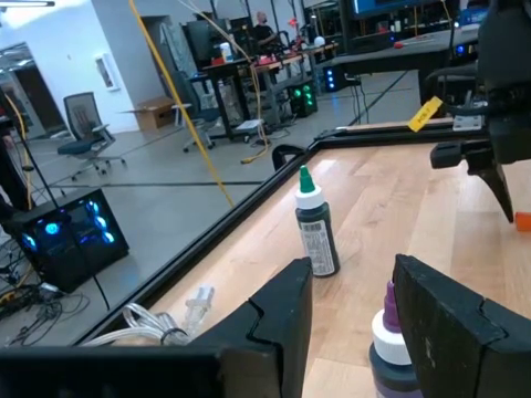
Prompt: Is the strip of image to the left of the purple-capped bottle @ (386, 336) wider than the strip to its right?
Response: yes

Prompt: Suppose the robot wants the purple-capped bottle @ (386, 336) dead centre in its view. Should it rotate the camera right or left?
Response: right

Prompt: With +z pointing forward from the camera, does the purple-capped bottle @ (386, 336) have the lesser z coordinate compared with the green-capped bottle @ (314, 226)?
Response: yes

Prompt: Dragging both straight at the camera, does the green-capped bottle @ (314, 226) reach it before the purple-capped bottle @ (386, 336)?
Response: no

